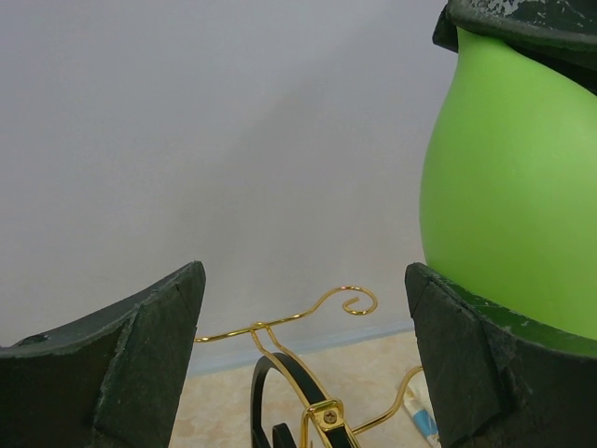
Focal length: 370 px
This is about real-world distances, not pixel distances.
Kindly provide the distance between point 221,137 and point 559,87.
38.0 centimetres
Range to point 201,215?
48.1 centimetres
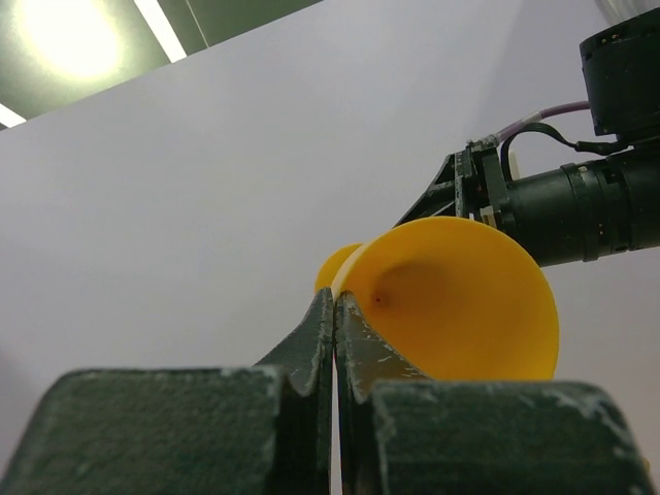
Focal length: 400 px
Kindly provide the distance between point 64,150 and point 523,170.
74.8 centimetres
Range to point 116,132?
65.7 centimetres
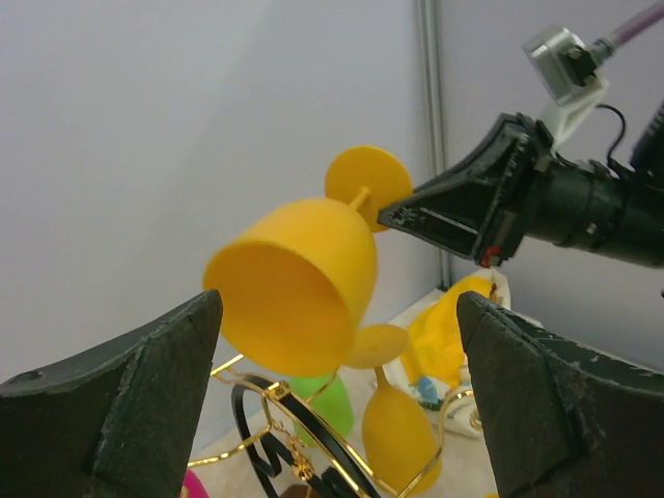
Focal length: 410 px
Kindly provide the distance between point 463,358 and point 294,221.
56.1 centimetres
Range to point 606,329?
74.0 centimetres
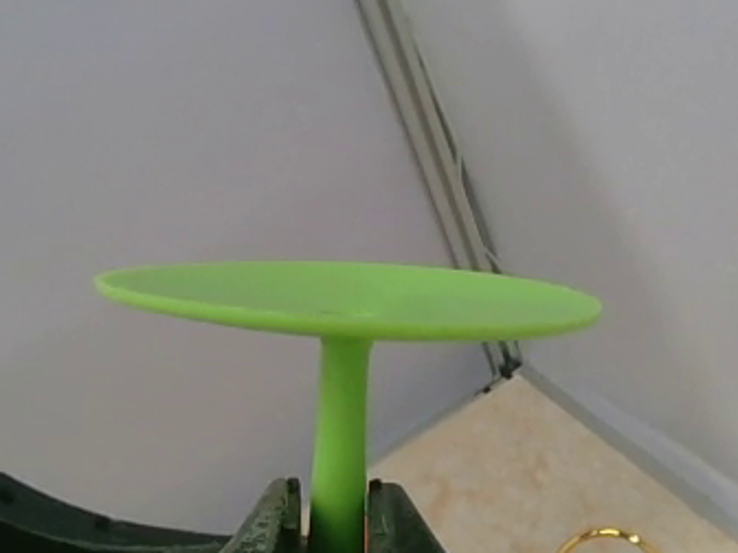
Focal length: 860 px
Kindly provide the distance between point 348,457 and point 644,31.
46.6 centimetres
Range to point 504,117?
73.4 centimetres
